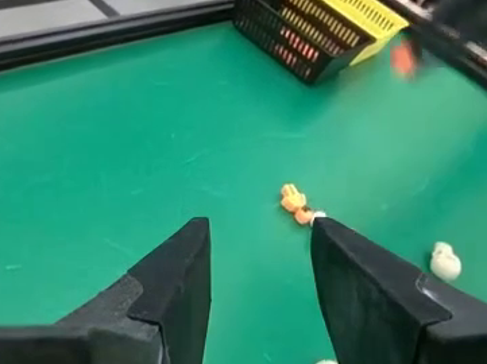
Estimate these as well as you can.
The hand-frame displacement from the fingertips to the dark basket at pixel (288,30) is 0.061 meters right, 0.029 meters up and 0.403 meters forward.
